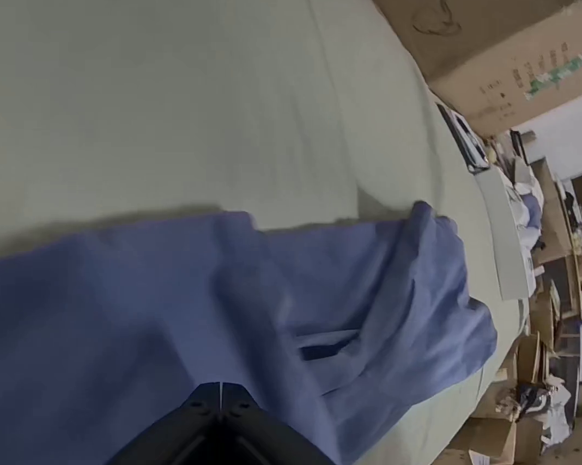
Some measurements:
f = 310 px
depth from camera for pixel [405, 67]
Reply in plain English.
The camera is separated from pixel [405, 67] by 21.5 in.
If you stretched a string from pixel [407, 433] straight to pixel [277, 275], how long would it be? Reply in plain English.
Between pixel [407, 433] and pixel [277, 275], the distance is 8.5 in.
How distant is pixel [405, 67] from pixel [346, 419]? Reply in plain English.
The distance separating pixel [346, 419] and pixel [405, 67] is roughly 24.1 in.
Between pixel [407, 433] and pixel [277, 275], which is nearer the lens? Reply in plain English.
Of pixel [277, 275] and pixel [407, 433], the lower depth value goes to pixel [277, 275].
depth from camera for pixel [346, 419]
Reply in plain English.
The camera sees pixel [346, 419] at a depth of 7.0 in.
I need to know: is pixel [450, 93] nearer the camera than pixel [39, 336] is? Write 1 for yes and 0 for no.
0
